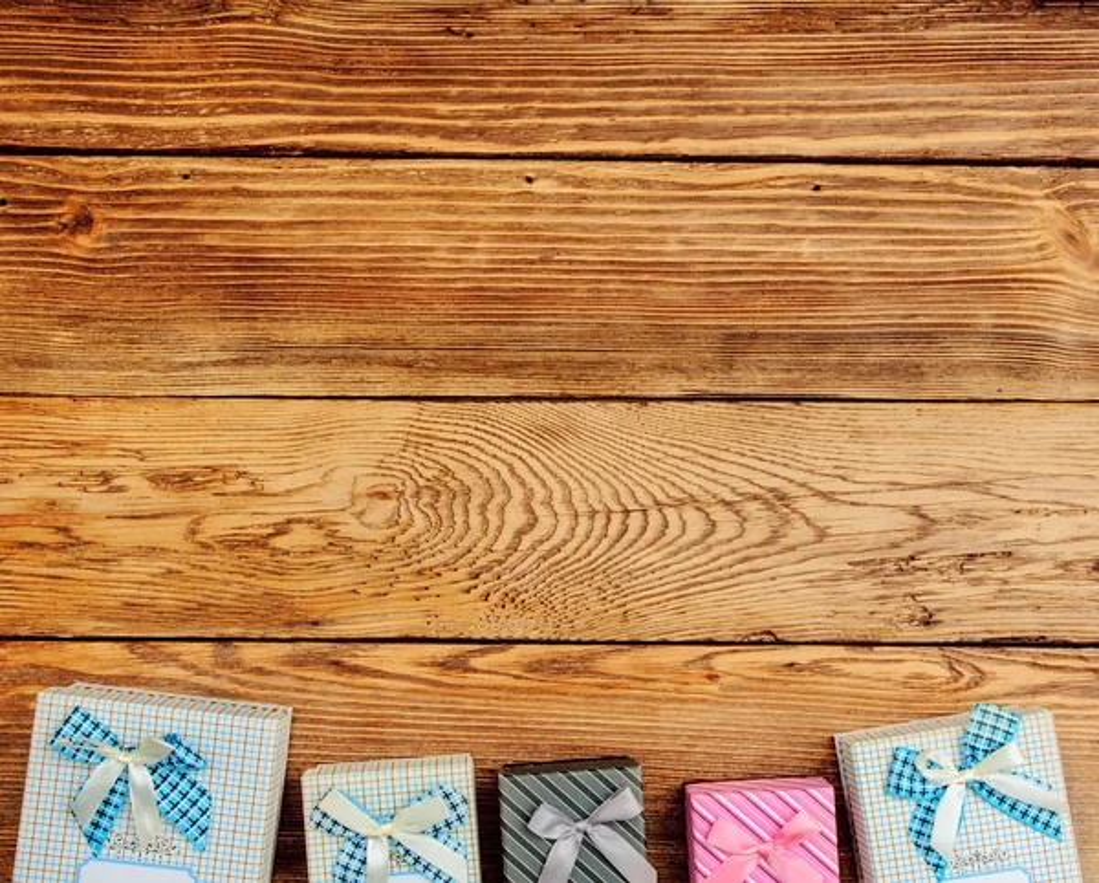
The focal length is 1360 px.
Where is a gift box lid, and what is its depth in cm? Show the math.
Location: (764, 786)
Opposite edges: (685, 788), (830, 784)
Apparent size = sqrt((830 - 685)^2 + (788 - 784)^2) = 145 px
Physical size: about 5.0 cm
Distance = focal length * physical size / apparent size = 1360 * 5.0 / 145 = 46.9 cm
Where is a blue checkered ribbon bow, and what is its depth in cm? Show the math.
Location: (975, 777)
Opposite edges: (891, 795), (1044, 783)
Apparent size = sqrt((1044 - 891)^2 + (795 - 783)^2) = 153 px
Physical size: about 5.2 cm
Distance = focal length * physical size / apparent size = 1360 * 5.2 / 153 = 46.2 cm
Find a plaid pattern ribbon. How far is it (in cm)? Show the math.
Location: (134, 781)
Opposite edges: (52, 739), (209, 821)
Apparent size = sqrt((209 - 52)^2 + (821 - 739)^2) = 177 px
Physical size: about 6.0 cm
Distance = focal length * physical size / apparent size = 1360 * 6.0 / 177 = 46.1 cm
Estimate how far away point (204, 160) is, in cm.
48.7
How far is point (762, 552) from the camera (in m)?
0.488
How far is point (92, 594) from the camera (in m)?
0.483
